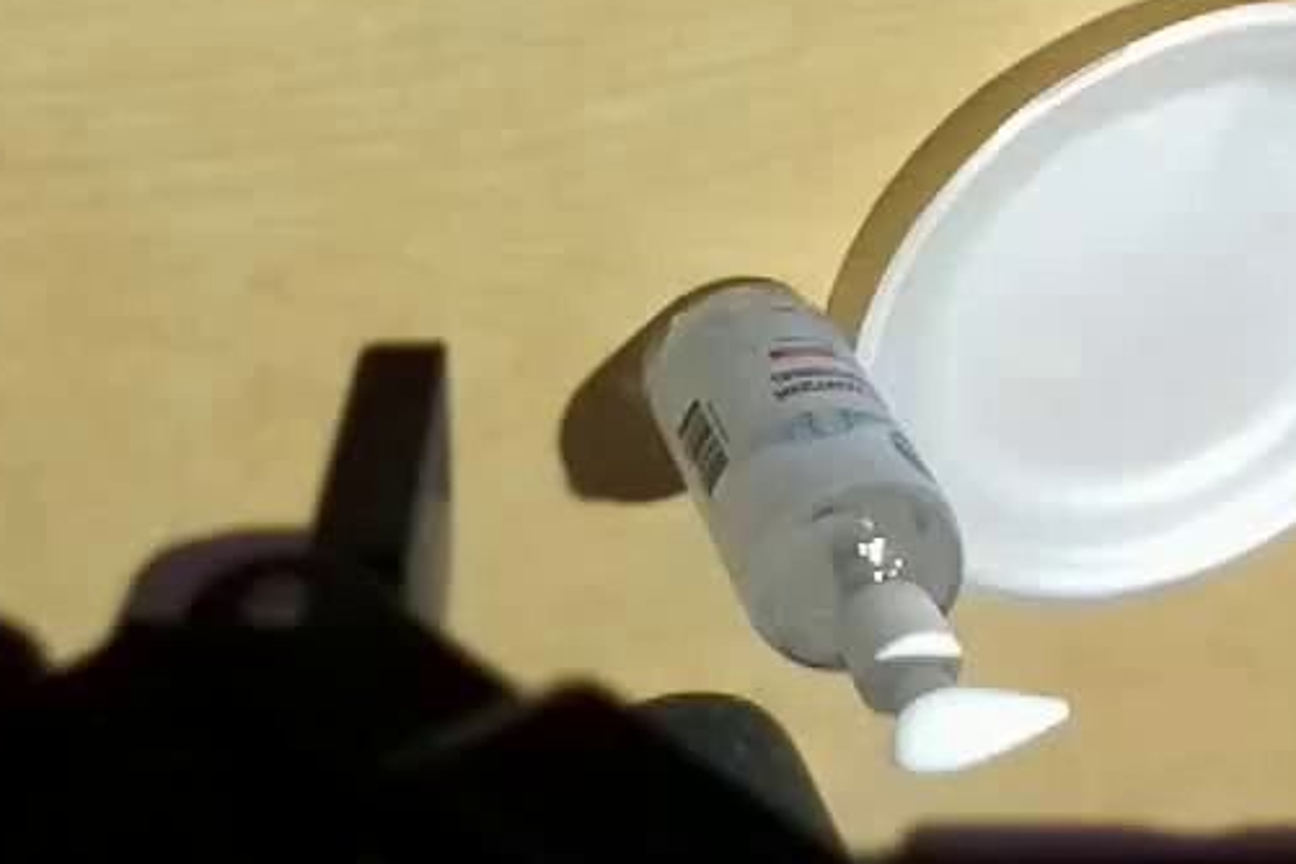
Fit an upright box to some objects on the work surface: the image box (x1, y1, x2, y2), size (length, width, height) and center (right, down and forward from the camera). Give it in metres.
clear pump bottle: [642, 282, 1068, 773]; [0.055, 0.038, 0.150]; [0.041, 0.014, 0.494] m

